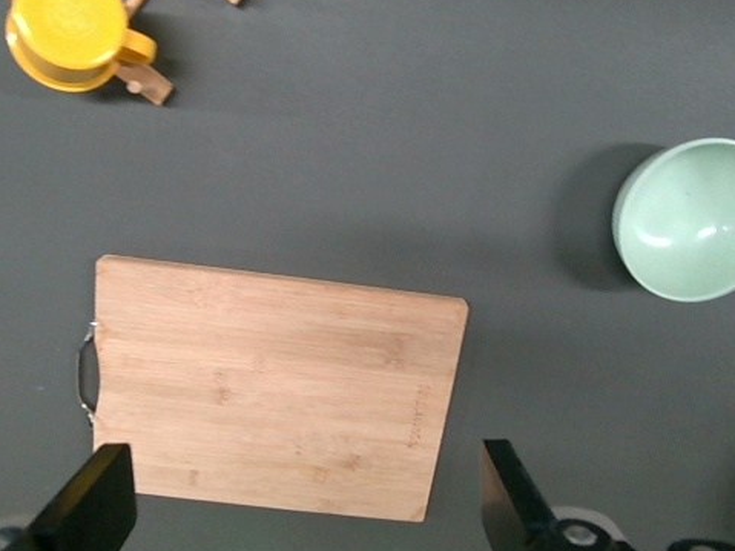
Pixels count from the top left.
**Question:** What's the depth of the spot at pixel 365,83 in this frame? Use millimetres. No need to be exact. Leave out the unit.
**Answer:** 488

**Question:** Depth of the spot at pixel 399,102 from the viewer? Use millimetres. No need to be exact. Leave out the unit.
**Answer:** 495

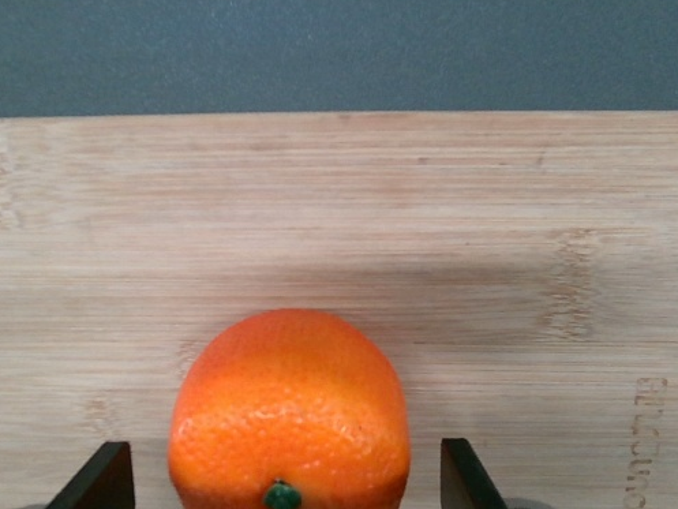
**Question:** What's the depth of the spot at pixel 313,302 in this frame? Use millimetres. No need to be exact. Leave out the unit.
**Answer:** 172

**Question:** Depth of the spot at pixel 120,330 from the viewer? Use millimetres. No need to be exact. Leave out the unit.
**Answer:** 175

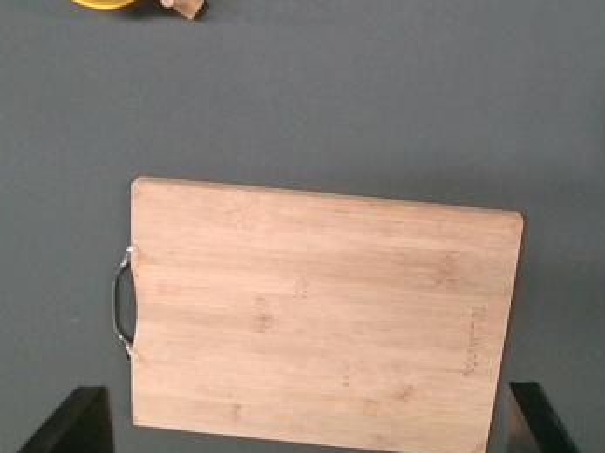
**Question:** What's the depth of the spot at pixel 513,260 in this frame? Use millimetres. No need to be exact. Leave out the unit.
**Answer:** 567

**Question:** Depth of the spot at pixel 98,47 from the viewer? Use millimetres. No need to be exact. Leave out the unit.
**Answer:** 558

